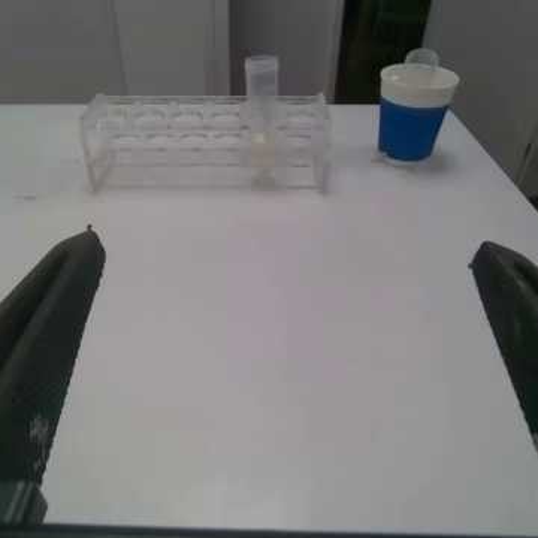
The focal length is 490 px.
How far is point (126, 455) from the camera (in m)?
0.271
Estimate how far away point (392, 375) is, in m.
0.311
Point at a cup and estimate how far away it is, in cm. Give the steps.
Pixel: (419, 84)
Edge pixels: (415, 160), (421, 49)
Span in the image = sqrt((421 - 415)^2 + (160 - 49)^2) = 111 px
True span: about 11.4 cm
Depth = focal length * true span / span in the image = 490 * 11.4 / 111 = 50.3 cm
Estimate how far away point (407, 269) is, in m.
0.391
